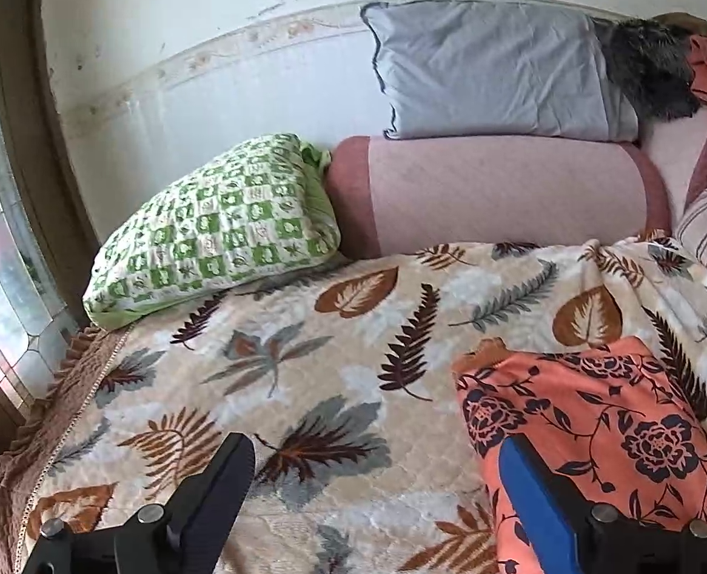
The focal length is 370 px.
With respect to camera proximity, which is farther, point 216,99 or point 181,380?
point 216,99

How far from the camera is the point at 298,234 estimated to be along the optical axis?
24.29 inches

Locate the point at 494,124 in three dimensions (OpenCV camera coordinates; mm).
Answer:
(304, -372, 733)

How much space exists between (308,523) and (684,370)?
1.561ft

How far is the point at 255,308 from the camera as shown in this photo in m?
0.595

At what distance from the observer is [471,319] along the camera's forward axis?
0.498 meters

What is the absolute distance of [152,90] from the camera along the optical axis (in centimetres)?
87.6

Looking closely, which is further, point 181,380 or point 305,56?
point 305,56

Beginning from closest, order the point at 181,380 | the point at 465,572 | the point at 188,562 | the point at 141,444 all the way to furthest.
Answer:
the point at 188,562 → the point at 465,572 → the point at 141,444 → the point at 181,380

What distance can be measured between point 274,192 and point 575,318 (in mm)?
526

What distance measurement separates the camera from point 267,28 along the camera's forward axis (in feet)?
2.608

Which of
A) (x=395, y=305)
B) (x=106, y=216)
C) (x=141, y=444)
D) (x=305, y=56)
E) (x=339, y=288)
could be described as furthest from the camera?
(x=106, y=216)

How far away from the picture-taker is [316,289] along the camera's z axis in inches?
24.68

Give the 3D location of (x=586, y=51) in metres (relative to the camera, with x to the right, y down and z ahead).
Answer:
(0.536, -0.599, 0.633)

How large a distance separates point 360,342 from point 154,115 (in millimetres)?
951

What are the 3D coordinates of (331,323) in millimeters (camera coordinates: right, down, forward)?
(-32, 53, 542)

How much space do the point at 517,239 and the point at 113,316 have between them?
2.636 feet

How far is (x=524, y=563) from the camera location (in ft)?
0.566

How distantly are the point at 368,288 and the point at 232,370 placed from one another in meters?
0.256

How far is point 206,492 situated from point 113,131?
4.109ft

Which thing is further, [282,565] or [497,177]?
[497,177]

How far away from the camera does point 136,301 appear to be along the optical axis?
1.960ft

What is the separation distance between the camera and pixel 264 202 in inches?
24.49
